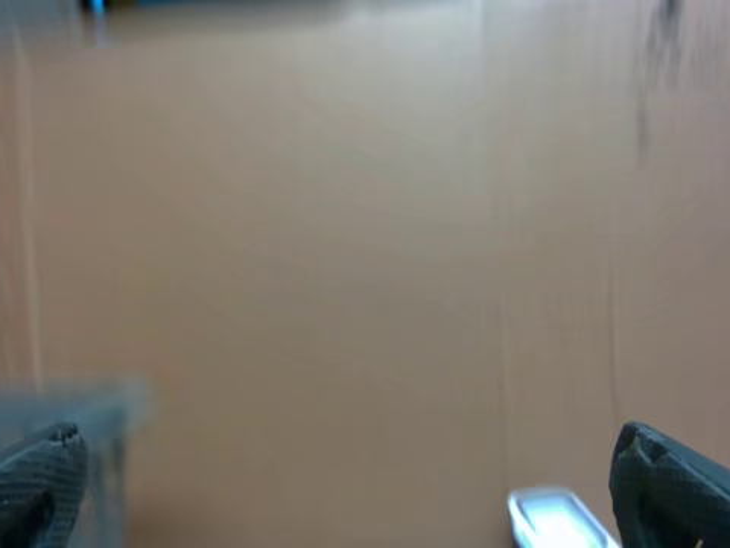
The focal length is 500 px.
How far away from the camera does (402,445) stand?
0.66 meters

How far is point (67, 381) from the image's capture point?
0.69 meters

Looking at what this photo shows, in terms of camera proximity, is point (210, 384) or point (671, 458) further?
point (210, 384)

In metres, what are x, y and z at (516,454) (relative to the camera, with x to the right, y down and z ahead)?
(0.197, 0.236, 0.652)

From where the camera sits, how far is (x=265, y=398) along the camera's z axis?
671 mm

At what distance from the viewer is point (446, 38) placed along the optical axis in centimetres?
64.8

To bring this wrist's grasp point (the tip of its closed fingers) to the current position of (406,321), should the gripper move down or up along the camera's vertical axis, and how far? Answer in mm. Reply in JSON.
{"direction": "down", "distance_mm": 30}

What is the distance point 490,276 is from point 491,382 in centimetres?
13.9

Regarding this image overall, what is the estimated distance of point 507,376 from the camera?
2.144 feet

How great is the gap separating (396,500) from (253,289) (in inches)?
13.42

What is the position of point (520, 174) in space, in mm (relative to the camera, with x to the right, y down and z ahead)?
(201, -129, 648)

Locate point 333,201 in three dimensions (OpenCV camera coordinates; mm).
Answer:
(-43, -97, 663)

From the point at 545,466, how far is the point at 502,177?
0.38 m

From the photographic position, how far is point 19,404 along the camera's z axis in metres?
0.45

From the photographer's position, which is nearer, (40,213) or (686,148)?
(686,148)

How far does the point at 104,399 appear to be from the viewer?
1.464ft

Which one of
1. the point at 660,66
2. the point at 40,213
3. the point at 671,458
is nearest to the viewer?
the point at 671,458

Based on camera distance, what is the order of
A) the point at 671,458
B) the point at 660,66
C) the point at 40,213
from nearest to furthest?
the point at 671,458 < the point at 660,66 < the point at 40,213

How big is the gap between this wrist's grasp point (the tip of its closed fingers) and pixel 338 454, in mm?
608

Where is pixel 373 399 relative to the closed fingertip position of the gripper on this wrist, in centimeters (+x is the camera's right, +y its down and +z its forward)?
(1.6, 13.4, 56.8)

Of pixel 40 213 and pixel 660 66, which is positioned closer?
pixel 660 66

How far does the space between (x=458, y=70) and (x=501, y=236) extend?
0.22 m

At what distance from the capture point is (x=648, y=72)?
0.64m

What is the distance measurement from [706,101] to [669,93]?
0.148 feet

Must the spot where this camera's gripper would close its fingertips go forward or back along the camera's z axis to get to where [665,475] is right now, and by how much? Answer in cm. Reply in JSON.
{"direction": "back", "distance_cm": 2.0}

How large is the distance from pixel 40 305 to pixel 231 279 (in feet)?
0.95

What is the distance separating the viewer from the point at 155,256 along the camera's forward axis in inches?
26.66
